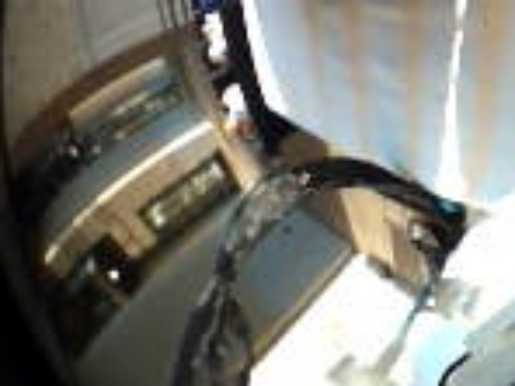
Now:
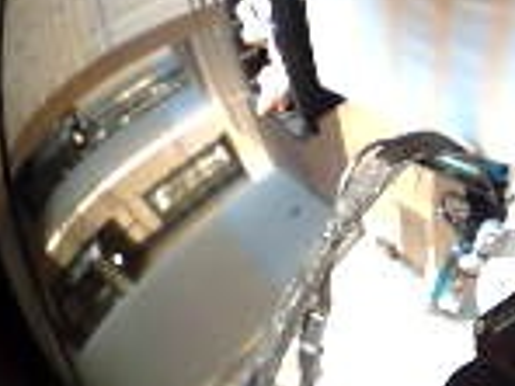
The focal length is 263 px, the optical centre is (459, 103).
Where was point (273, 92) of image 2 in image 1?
[236, 113]
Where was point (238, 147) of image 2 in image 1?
[232, 165]
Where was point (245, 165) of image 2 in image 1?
[240, 183]
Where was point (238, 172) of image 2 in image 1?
[232, 190]
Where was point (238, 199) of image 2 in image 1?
[231, 218]
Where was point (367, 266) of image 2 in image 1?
[360, 285]
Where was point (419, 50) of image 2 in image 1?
[337, 68]
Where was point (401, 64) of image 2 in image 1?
[325, 85]
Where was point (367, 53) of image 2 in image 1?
[296, 74]
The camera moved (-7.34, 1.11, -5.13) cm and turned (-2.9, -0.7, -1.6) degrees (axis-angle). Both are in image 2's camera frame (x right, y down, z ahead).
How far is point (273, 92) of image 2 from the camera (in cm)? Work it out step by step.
Same point in image 1: (236, 113)
Lens distortion: too large to triangulate
Estimated depth ≈ 60.9 cm
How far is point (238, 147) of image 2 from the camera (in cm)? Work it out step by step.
Same point in image 1: (232, 165)
Lens distortion: too large to triangulate
Estimated depth ≈ 383.9 cm
